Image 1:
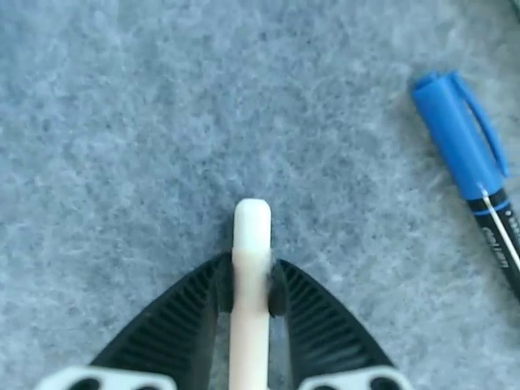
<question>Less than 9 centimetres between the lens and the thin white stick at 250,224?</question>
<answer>No.</answer>
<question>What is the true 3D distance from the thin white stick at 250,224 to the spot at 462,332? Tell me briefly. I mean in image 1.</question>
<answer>Roughly 8.1 centimetres in a straight line.</answer>
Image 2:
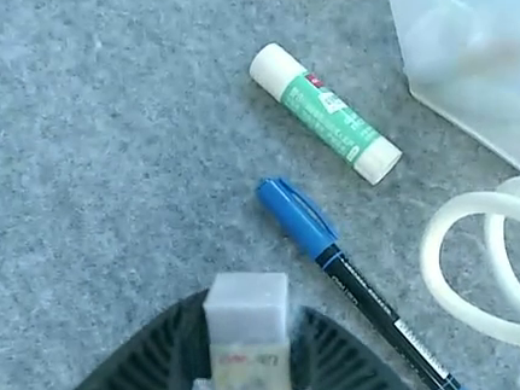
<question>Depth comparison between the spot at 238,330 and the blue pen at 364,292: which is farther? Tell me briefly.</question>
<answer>The blue pen at 364,292 is deeper.</answer>
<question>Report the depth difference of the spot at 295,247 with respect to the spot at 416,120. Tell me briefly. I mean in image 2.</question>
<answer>Approximately -3.7 centimetres.</answer>
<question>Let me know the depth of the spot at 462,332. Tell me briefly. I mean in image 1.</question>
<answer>The spot at 462,332 sits about 12.5 centimetres away.</answer>
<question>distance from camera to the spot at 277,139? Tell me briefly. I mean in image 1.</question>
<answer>Around 11.5 centimetres.</answer>
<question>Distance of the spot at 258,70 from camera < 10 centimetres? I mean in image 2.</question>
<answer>No.</answer>
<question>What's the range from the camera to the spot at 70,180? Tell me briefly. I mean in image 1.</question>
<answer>Roughly 11.3 centimetres.</answer>
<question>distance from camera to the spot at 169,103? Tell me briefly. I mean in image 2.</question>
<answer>That's 25.8 centimetres.</answer>
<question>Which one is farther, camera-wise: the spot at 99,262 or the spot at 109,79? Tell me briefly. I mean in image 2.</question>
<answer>That's the spot at 109,79.</answer>
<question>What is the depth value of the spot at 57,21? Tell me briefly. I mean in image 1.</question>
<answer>I'd say 10.9 centimetres.</answer>
